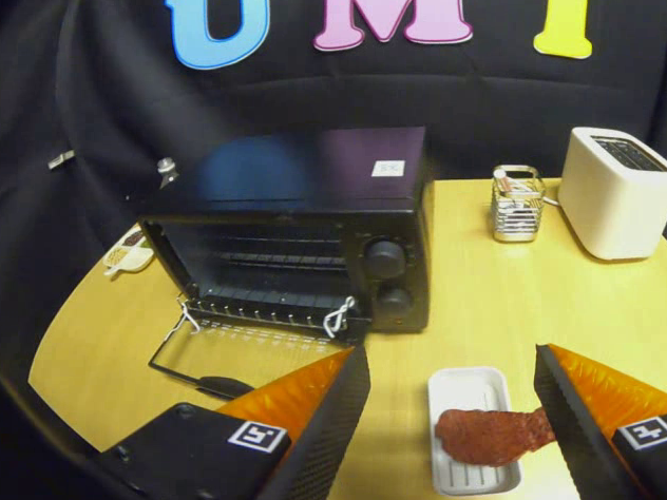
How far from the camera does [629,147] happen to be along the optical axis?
0.36m

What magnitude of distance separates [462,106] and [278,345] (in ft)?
2.21

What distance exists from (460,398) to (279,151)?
0.39m

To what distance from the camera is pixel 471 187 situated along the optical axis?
26.04 inches

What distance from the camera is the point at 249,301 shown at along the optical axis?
1.416 ft

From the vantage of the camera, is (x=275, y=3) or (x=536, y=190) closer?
(x=536, y=190)

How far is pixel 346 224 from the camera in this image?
294mm

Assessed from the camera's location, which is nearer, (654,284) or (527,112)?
(654,284)

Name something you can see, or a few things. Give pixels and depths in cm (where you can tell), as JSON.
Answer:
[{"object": "white ribbed tray", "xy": [478, 480]}, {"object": "yellow wooden table", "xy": [493, 305], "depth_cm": 39.5}]

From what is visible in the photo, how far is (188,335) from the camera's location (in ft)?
1.49

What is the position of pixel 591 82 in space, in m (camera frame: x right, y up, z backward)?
(0.582, 0.460, -0.555)

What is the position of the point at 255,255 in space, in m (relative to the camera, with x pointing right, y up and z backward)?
(-0.114, -0.011, -0.495)

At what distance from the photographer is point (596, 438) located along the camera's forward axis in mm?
59

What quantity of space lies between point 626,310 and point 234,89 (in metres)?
0.94

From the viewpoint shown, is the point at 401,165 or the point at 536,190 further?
the point at 536,190

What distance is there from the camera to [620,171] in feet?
0.99

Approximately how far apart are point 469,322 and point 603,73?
756 mm

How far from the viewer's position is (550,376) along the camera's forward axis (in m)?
0.10
